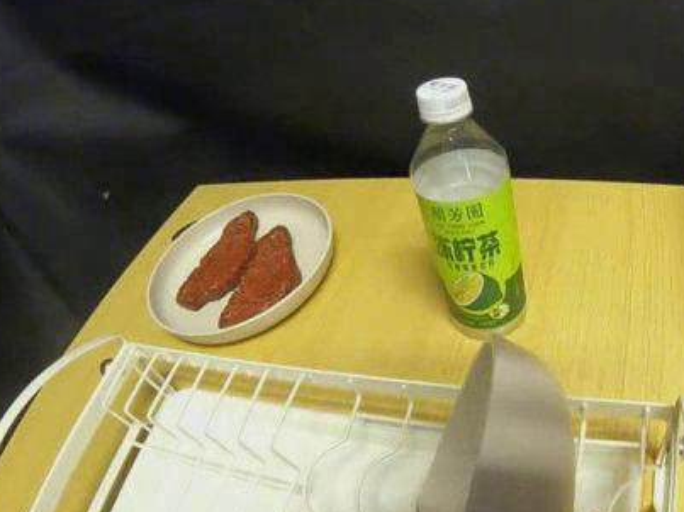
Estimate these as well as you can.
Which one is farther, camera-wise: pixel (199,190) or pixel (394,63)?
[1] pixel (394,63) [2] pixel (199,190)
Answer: [2] pixel (199,190)
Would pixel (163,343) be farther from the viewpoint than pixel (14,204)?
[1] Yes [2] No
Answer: [2] No
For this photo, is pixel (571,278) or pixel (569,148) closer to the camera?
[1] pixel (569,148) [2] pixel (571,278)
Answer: [2] pixel (571,278)
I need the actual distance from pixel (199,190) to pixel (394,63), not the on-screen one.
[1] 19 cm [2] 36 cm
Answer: [2] 36 cm
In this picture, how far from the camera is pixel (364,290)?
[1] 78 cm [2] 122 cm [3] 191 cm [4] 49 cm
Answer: [4] 49 cm
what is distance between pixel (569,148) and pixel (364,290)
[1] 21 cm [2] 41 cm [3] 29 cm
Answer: [3] 29 cm
